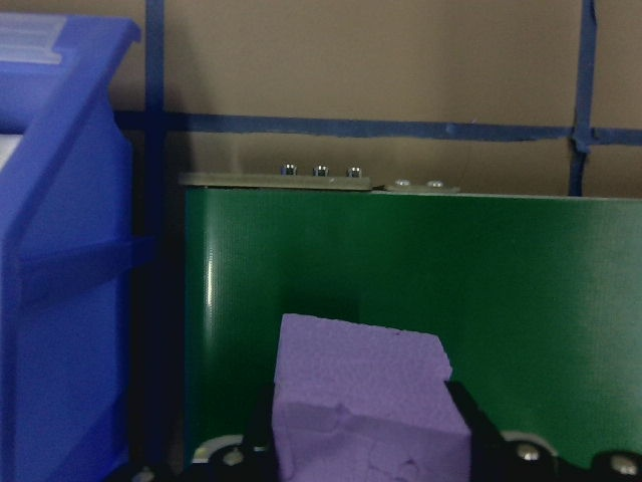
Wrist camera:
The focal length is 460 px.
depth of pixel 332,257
20.5 cm

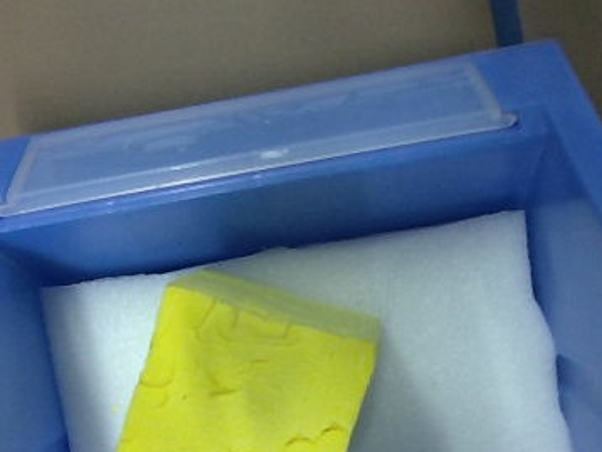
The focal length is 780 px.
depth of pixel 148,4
30.8 cm

